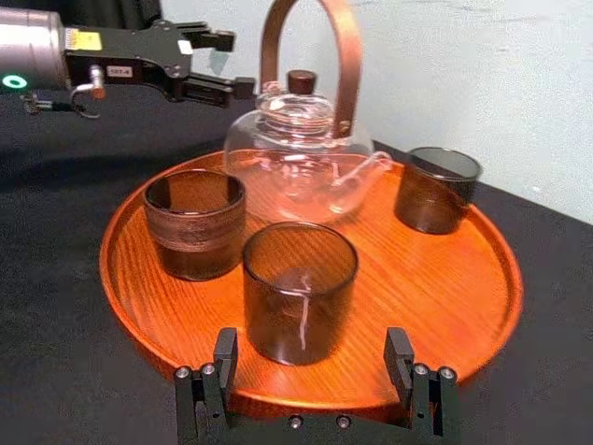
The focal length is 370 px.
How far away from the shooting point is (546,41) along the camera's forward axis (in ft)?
1.205

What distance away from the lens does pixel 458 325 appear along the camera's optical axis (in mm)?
248

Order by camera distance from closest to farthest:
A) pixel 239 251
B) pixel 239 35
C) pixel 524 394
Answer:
pixel 524 394
pixel 239 251
pixel 239 35

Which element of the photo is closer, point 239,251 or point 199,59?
point 239,251

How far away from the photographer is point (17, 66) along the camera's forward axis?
26.8 cm

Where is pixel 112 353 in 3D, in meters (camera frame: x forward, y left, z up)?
(0.219, 0.110, -0.079)

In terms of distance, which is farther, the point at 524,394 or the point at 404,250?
the point at 404,250

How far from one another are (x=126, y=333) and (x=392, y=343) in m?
0.154

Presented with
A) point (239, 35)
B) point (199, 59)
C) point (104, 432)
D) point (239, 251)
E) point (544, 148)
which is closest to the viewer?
point (104, 432)

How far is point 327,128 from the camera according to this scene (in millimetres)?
303

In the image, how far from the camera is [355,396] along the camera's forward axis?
20.1 cm

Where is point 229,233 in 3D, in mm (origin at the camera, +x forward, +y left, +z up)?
(254, 46, -8)

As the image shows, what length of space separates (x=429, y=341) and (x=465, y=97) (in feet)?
1.078

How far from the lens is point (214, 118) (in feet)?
1.901

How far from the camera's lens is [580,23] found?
34.5cm

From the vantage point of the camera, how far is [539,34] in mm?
370

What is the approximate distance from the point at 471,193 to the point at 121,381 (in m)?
0.299

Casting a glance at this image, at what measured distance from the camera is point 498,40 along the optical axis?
398 mm

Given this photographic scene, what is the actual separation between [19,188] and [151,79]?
0.189m

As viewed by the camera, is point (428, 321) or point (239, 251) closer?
point (428, 321)

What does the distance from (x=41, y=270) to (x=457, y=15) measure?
0.487 metres

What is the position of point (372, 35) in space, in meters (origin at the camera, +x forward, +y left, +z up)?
(0.506, -0.104, 0.258)

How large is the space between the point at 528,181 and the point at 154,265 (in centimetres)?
40.9
